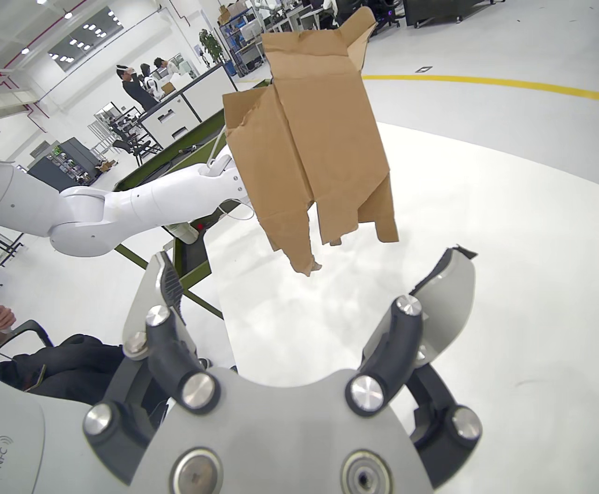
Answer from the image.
How far away does the carton near (x=318, y=140) sit from the point where this was shot? -> The carton near (x=318, y=140) sits 6.0 inches from the camera.
Can you measure the surface at (x=64, y=396) to the carton near (x=318, y=140)? -> The estimated distance from the carton near (x=318, y=140) to the surface at (x=64, y=396) is 40.3 inches.
I'd like the distance from the camera to the surface at (x=481, y=204). -> The distance from the camera to the surface at (x=481, y=204) comes out to 13.3 inches.
Length of the straight line joining the surface at (x=502, y=297) and the surface at (x=108, y=85)? -> distance from the surface at (x=502, y=297) to the surface at (x=108, y=85) is roughly 263.8 inches
what is distance of the surface at (x=502, y=297) to the camera -> From where the picture was taken, the surface at (x=502, y=297) is about 10.1 inches away.
i need the depth for the surface at (x=64, y=396) -> Looking through the camera, the surface at (x=64, y=396) is about 24.3 inches away.
Give me the depth of the surface at (x=108, y=85). -> The camera sees the surface at (x=108, y=85) at a depth of 174.5 inches.
Along the viewing direction, how far away is the surface at (x=518, y=424)? -> The distance between the lens and the surface at (x=518, y=424) is 7.4 inches.
